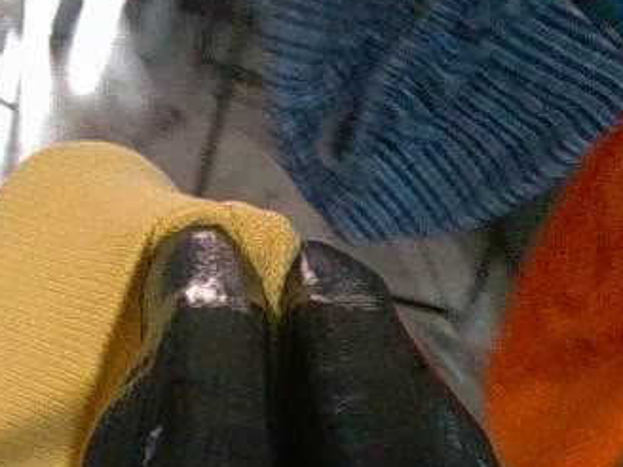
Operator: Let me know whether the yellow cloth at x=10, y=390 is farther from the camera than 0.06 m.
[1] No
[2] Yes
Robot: [2]
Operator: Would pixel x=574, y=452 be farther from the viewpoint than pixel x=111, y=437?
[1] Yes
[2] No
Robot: [1]
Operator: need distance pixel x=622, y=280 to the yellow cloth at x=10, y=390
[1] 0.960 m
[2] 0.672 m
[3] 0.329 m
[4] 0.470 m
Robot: [1]
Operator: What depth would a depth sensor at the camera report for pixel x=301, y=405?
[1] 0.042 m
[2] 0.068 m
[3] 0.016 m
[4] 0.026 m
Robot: [2]
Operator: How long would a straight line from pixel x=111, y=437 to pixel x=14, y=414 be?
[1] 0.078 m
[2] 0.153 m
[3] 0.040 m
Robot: [3]
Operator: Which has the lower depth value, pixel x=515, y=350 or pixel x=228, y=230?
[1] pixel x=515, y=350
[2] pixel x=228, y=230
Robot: [2]
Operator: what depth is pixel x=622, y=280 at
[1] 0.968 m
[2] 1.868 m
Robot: [1]
